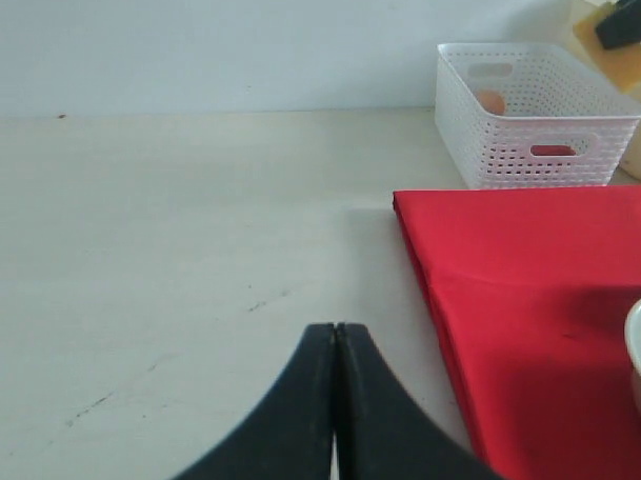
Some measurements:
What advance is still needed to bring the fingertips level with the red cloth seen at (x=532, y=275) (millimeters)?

253 millimeters.

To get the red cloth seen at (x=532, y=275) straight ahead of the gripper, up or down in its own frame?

You'd move down.

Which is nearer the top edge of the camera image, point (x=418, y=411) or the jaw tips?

The jaw tips are closer to the top edge than point (x=418, y=411).

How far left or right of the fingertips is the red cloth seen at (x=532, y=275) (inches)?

About 5.8 inches to the right.

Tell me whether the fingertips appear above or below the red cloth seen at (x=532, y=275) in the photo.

In the photo, the fingertips are below the red cloth seen at (x=532, y=275).

